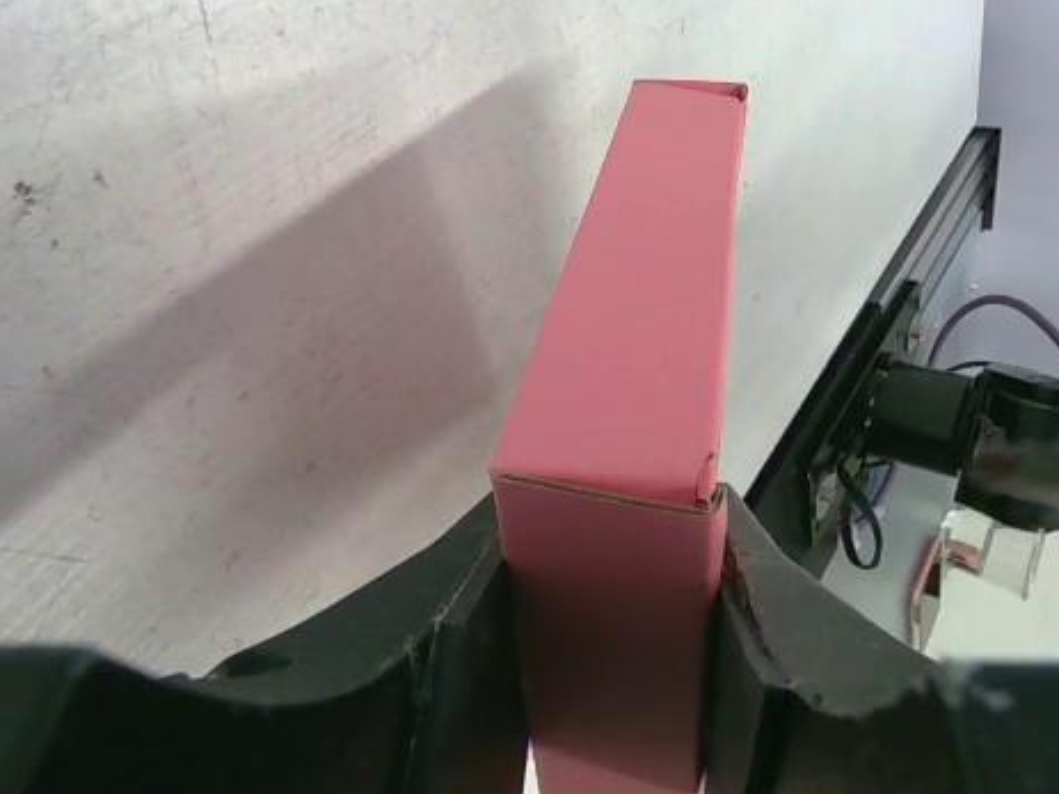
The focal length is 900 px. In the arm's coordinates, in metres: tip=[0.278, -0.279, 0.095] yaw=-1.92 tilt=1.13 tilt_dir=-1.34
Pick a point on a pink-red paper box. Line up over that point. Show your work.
Pink-red paper box: pixel (604, 463)
Going straight down, the gripper lands at: (287, 402)
Error right in the image ≈ -0.035 m (measured in the arm's xy plane; from this camera angle, the point appears right of the landing spot)
Error up in the image ≈ 0.026 m (measured in the arm's xy plane; from this camera angle, the point appears below the landing spot)
Image right, in the arm's axes = (cos(yaw), sin(yaw)) = (cos(-1.92), sin(-1.92)) = (-0.342, -0.940)
Image up, in the arm's axes = (-sin(yaw), cos(yaw)) = (0.940, -0.342)
Move = error right * image right + error up * image up = -0.035 * (-0.342, -0.940) + 0.026 * (0.940, -0.342) = (0.036, 0.024) m
Target = tip + move = (0.278, -0.279) + (0.036, 0.024) = (0.314, -0.255) m
Length of the move = sqrt(0.036^2 + 0.024^2) = 0.043 m
Already lined up (within 0.02 m)? 0.043 >= 0.02, so no
